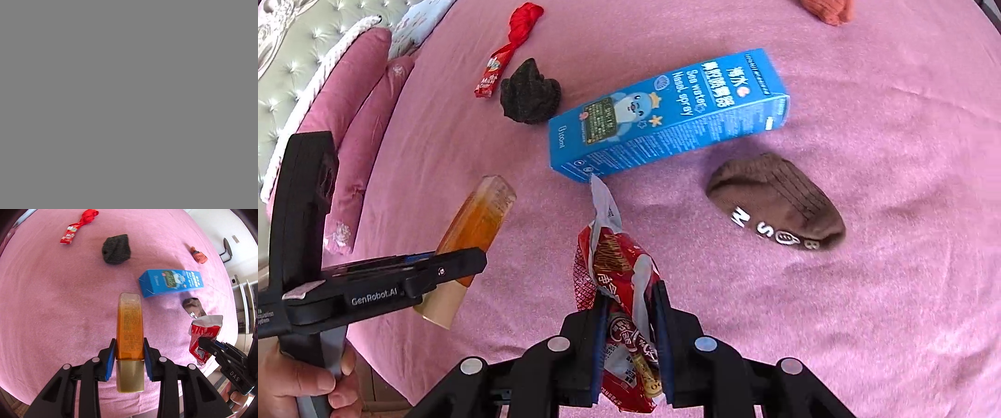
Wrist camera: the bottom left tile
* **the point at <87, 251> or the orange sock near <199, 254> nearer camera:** the point at <87, 251>
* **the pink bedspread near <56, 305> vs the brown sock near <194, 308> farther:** the brown sock
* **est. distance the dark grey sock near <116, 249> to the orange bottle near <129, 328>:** 145mm
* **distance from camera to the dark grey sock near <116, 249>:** 149mm
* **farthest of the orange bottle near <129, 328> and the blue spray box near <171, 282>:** the blue spray box
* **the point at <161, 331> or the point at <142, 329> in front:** the point at <142, 329>
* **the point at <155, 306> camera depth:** 205mm
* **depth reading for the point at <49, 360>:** 133mm
